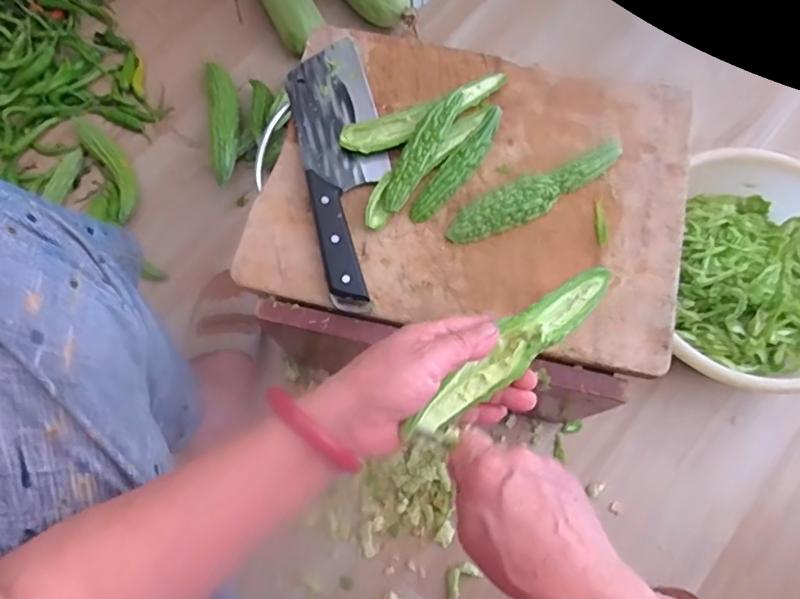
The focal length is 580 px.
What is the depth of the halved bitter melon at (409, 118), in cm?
55.9
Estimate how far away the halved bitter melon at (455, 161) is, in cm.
54.8
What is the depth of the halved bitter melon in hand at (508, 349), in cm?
39.1
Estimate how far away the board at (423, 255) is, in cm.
54.7
